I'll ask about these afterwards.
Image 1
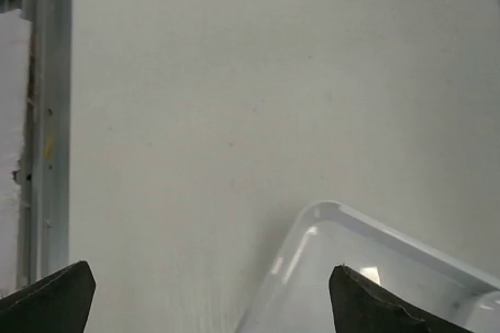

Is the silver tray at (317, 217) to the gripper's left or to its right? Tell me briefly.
From what I can see, right.
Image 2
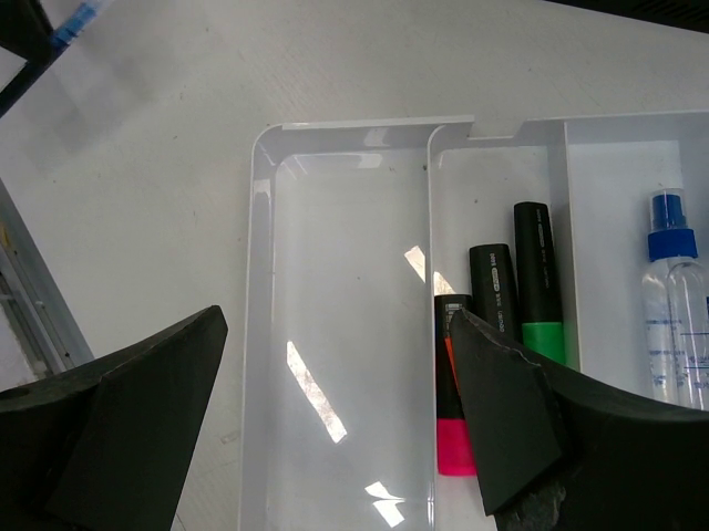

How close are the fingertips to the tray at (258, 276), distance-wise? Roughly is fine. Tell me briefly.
I'd put it at 13 cm.
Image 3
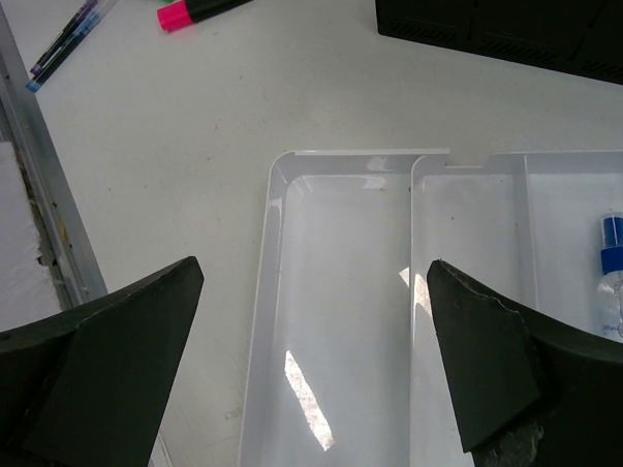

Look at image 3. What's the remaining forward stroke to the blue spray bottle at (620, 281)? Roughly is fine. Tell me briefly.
6 cm in the pointing direction.
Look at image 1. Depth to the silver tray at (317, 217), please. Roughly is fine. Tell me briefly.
The silver tray at (317, 217) sits about 27 cm away.
